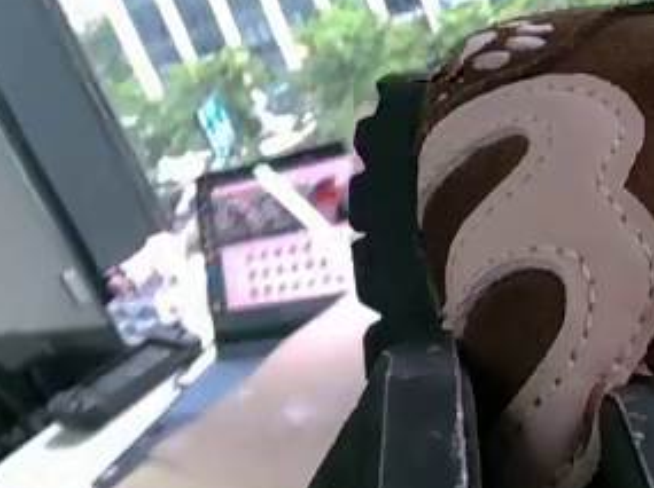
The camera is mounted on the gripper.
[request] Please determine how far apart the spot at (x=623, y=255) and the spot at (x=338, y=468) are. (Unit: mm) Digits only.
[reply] 41
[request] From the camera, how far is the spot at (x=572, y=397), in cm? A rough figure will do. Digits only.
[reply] 9
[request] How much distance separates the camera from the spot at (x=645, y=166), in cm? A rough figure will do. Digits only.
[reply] 10
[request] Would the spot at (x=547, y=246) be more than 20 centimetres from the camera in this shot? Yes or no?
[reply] no
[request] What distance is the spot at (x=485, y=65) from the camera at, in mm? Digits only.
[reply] 130
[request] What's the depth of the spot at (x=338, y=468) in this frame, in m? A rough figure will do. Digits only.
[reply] 0.08
